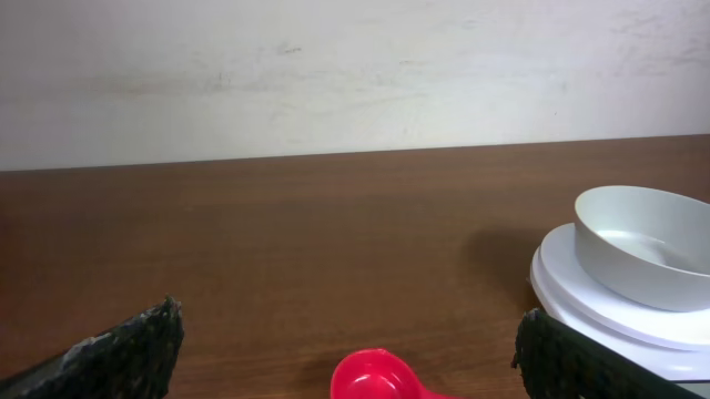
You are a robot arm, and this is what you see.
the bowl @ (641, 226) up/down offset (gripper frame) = down by 92 mm
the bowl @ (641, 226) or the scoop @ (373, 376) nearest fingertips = scoop
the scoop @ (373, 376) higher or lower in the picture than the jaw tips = lower
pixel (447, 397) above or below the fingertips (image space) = below
